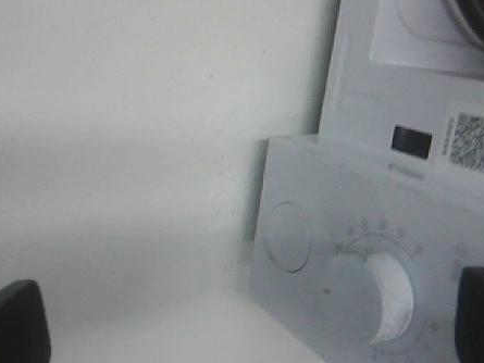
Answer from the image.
depth of the white dial seen at (382,298)
Report lengths in inches. Number only.
8.2
Quick check: width of the white dial seen at (382,298) (inches)? Number only.
1.5
